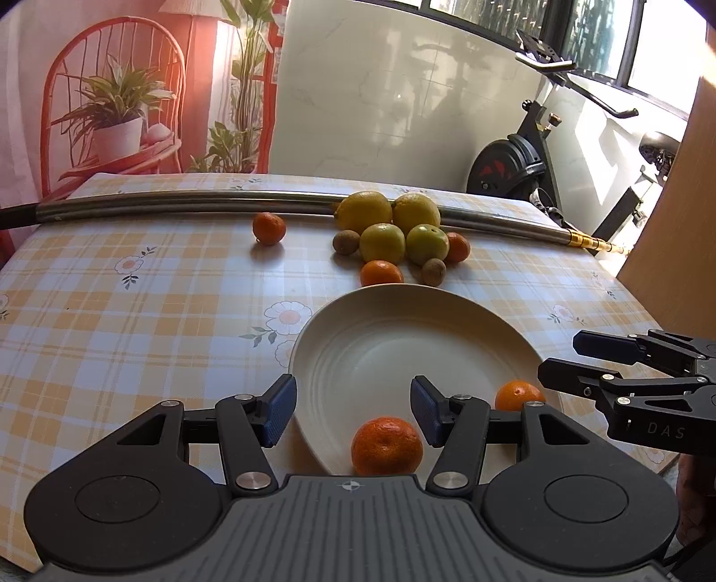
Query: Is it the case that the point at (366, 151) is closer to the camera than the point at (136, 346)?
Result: No
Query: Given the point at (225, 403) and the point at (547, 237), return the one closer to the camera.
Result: The point at (225, 403)
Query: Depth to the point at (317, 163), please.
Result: 141 cm
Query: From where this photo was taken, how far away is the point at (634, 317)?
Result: 38 cm
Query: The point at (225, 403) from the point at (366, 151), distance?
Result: 152 cm
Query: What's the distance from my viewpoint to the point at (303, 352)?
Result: 21 cm
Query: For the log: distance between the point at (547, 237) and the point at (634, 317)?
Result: 20 cm
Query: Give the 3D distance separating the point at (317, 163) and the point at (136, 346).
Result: 137 cm
